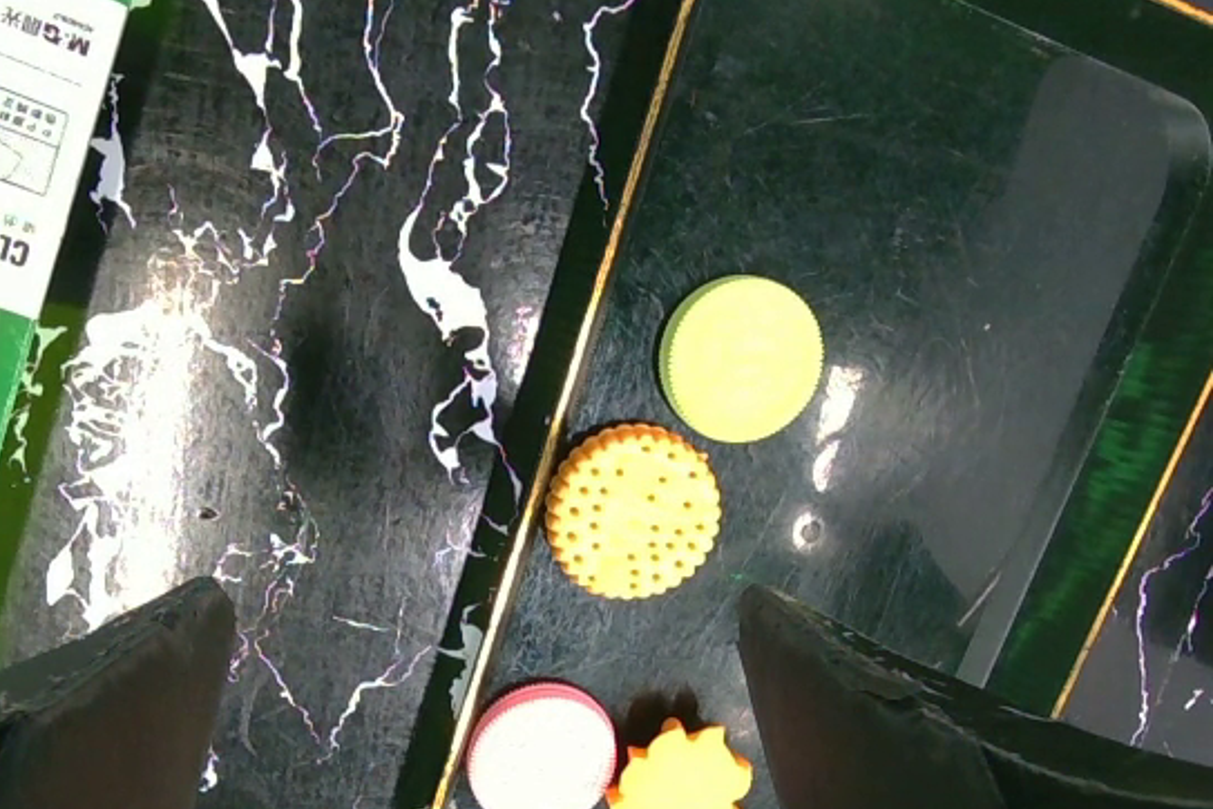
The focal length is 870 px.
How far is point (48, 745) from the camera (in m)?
0.087
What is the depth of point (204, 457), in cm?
22.9
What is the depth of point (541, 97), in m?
0.219
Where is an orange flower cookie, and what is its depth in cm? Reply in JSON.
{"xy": [635, 501], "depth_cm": 23.4}
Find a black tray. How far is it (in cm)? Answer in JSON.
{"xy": [952, 146], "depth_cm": 23.7}
